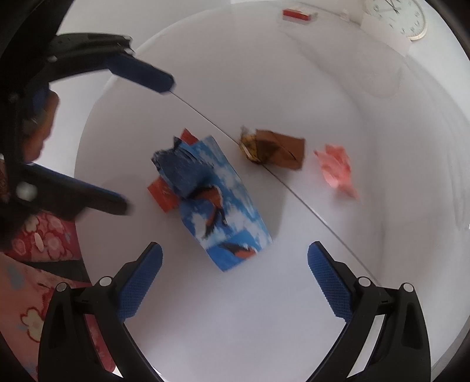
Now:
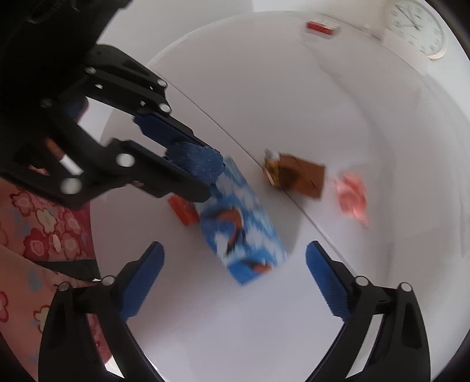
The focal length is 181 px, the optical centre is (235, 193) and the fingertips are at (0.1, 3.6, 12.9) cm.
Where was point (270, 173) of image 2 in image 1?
[247, 147]
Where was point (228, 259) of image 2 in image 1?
[207, 243]
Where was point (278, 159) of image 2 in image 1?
[254, 133]
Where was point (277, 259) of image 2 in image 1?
[261, 243]
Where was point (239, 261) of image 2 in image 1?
[219, 244]
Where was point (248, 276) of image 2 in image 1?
[230, 262]
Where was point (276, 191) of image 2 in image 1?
[255, 166]
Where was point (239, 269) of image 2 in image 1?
[220, 254]
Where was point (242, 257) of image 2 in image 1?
[222, 241]
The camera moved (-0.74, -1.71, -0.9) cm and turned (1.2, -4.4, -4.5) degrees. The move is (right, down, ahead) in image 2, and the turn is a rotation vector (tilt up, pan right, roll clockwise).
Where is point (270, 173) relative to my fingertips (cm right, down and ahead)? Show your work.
In image 1: (247, 147)
Lens distortion: small
Corrected for the turn = (247, 147) rotated by (-1.2, 4.4, 4.5) degrees = (264, 152)
Shift in y = 152 - 173 = -21 px
Pixels from centre = 152 - 193 = -41 px
Depth = (focal length · move down - pixels from centre · move ahead) / shift = (181 · (-1.71) - (-41) · (-0.9)) / (-21) = (-309.51 - 36.9) / (-21) = -346.41 / (-21) = 16.5 cm
Right of the camera = (x - centre x) · depth / focal length = (270 - 235) · 16.5 / 181 = 3.2 cm
Down from the camera = (y - centre y) · depth / focal length = (173 - 193) · 16.5 / 181 = -1.8 cm
Offset = (right, down, depth) - fingertips = (3.2, -1.8, 16.5) - (0.1, 3.6, 12.9) = (3.1, -5.4, 3.6) cm
If I closed now, would that point be between the fingertips? no
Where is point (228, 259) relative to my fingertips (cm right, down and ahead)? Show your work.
In image 1: (207, 243)
Lens distortion: too large to triangulate
Depth ≈ 13.1 cm
Right of the camera ≈ -0.5 cm
Down from the camera ≈ 5.0 cm
Offset = (right, down, depth) - fingertips = (-0.5, 5.0, 13.1) - (0.1, 3.6, 12.9) = (-0.6, 1.4, 0.2) cm
If I closed now, would that point be between the fingertips? maybe
